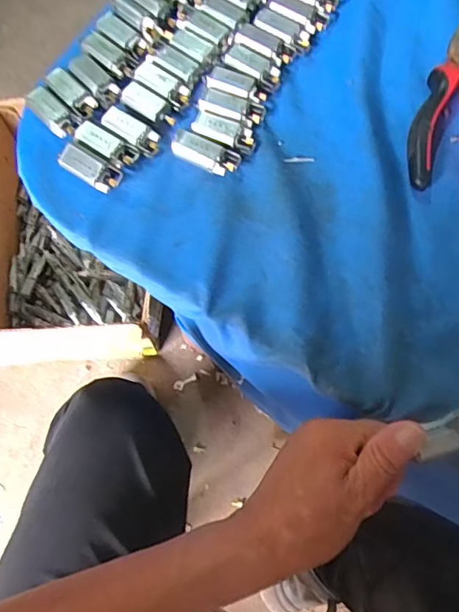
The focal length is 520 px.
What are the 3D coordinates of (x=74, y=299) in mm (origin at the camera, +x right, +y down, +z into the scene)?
(-289, -13, 960)

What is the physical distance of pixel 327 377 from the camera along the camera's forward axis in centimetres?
32.8

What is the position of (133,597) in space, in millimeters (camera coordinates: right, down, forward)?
(-50, 153, 273)

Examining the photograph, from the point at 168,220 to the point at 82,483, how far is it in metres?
0.233

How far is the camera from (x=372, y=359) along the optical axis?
326mm

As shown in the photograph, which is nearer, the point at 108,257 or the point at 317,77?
the point at 108,257

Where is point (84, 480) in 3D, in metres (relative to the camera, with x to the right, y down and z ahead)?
(-0.121, 0.145, 0.431)

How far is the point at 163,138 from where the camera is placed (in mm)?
370

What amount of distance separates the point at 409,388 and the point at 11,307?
0.830m

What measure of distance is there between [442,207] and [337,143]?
88 millimetres

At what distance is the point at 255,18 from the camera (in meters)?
0.399

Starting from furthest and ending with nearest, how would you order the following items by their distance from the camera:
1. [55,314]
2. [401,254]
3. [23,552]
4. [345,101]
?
[55,314] → [23,552] → [345,101] → [401,254]

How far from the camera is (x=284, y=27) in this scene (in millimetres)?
396

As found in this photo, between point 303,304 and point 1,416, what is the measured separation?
0.794 meters

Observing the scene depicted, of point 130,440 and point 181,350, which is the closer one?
point 130,440

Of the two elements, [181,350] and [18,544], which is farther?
[181,350]

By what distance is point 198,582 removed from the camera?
0.276 m

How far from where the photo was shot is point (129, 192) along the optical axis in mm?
364

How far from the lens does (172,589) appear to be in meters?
0.273

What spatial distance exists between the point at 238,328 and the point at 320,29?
249mm

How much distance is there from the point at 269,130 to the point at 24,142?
0.600ft

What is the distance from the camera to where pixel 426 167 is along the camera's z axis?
1.169 feet

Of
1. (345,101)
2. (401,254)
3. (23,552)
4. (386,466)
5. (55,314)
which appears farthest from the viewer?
(55,314)
